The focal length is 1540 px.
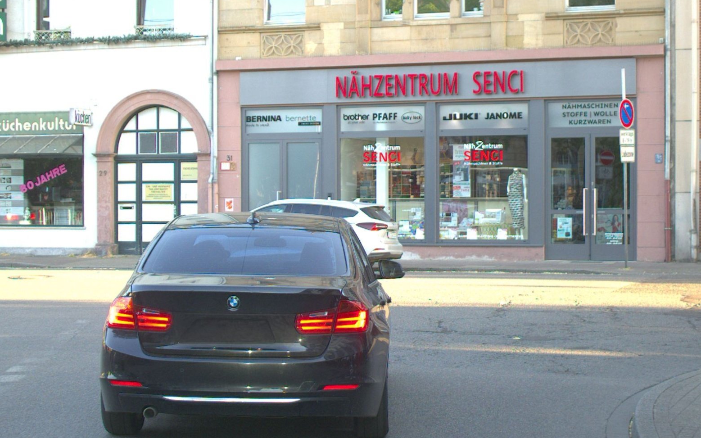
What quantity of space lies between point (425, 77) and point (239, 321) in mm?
26392

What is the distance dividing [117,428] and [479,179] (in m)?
26.3

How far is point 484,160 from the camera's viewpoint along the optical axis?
34534 mm

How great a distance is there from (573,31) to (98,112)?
11.7 metres

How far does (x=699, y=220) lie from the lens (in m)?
32.7

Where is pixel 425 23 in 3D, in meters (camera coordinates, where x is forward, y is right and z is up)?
(34.86, 1.69, 4.40)

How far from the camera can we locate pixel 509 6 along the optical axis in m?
34.1

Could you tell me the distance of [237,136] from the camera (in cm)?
3649

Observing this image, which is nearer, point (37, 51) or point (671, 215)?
point (671, 215)

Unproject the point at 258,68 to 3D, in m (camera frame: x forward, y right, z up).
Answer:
(36.12, -2.16, 3.51)

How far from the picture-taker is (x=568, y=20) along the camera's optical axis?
1328 inches

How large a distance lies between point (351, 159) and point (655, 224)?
23.4 ft

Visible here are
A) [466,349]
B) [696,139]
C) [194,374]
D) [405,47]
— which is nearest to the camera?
[194,374]

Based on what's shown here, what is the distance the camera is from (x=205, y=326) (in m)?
8.77

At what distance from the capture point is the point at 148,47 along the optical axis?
37.3m

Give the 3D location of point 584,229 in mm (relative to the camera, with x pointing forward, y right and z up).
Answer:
(33709, 5098, -234)

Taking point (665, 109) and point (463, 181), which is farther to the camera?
point (463, 181)

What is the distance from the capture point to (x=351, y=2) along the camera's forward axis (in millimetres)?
35447

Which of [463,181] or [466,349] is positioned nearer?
[466,349]

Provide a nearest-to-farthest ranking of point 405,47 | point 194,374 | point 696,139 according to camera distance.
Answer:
point 194,374 < point 696,139 < point 405,47

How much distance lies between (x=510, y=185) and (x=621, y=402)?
1017 inches

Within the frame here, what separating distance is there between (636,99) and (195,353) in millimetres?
23323

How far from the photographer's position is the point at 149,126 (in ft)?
123
